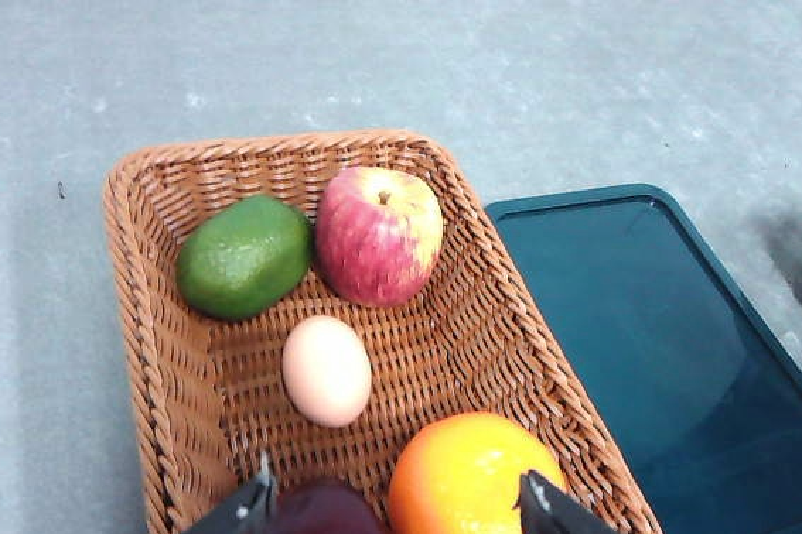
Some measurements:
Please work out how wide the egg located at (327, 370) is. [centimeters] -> approximately 4.3 centimetres
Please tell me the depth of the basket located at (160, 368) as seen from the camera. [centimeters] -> approximately 28.0 centimetres
